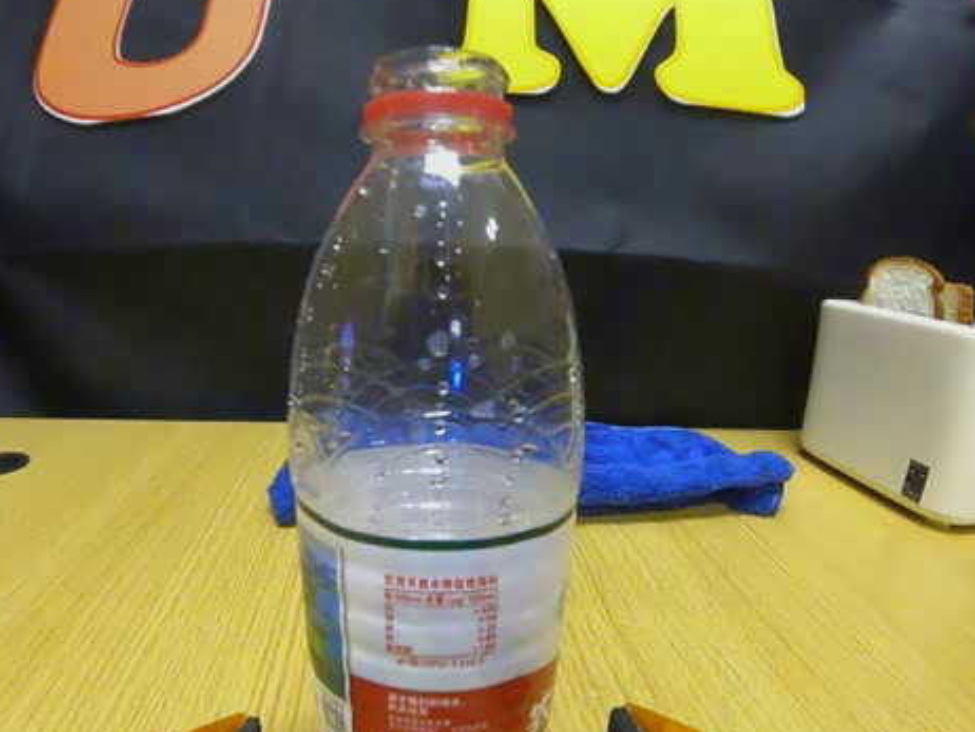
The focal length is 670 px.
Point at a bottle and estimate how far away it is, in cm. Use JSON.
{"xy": [437, 359], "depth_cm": 10.6}
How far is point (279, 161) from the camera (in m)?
0.497
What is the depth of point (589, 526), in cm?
38.6
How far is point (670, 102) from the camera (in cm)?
48.3
